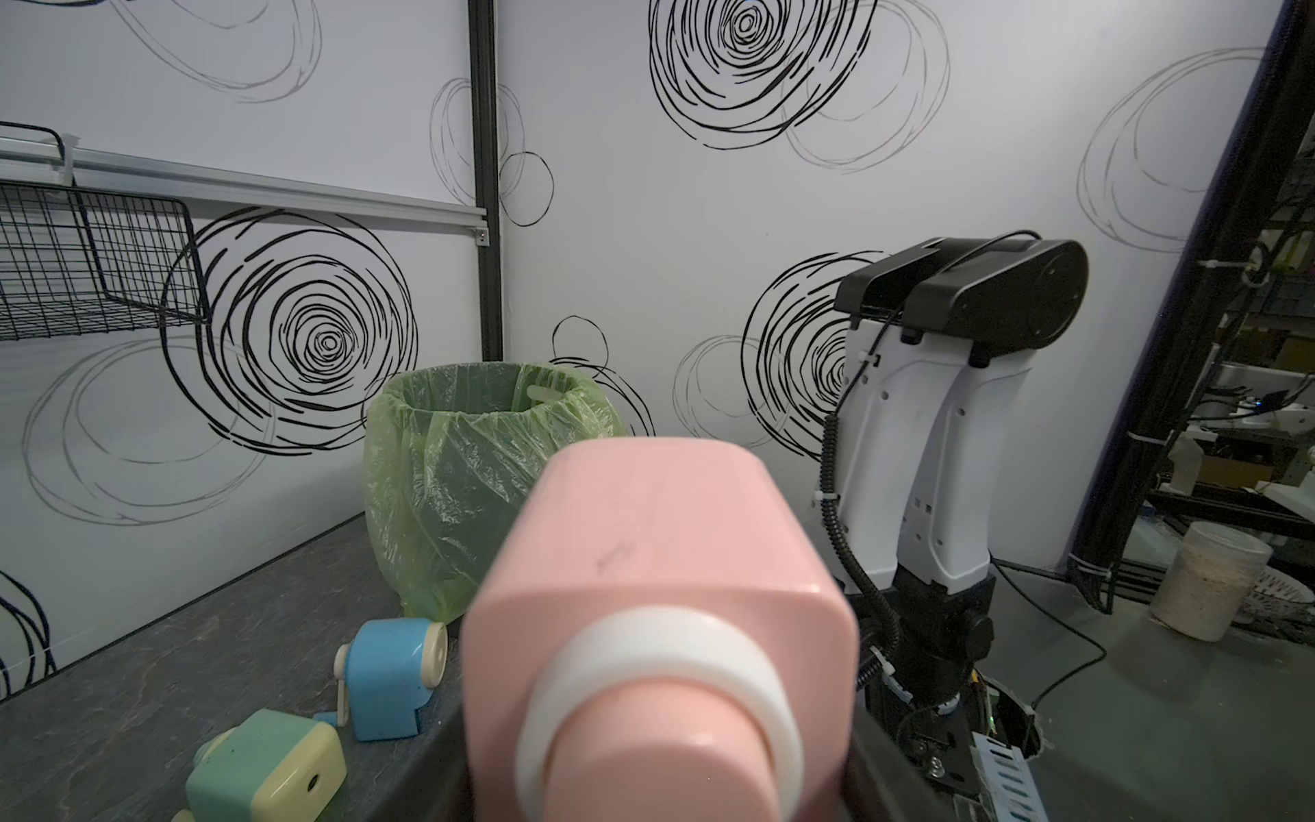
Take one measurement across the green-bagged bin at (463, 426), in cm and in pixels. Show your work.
Physical span: about 26.5 cm
Opposite edges: (375, 553), (546, 365)
Span in the image = sqrt((546 - 375)^2 + (553 - 365)^2) = 254 px
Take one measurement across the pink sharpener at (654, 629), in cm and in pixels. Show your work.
Physical span: about 5.6 cm
Opposite edges: (462, 629), (856, 629)
Span in the image = 856 - 462 = 394 px
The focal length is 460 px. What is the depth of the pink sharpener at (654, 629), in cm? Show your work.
Depth = focal length * physical span / span in the image = 460 * 5.6 / 394 = 6.5 cm
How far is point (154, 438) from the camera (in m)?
0.491
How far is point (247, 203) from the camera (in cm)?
50.2
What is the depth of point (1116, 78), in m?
0.526
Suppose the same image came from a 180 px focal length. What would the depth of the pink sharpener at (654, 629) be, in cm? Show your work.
Depth = focal length * physical span / span in the image = 180 * 5.6 / 394 = 2.6 cm
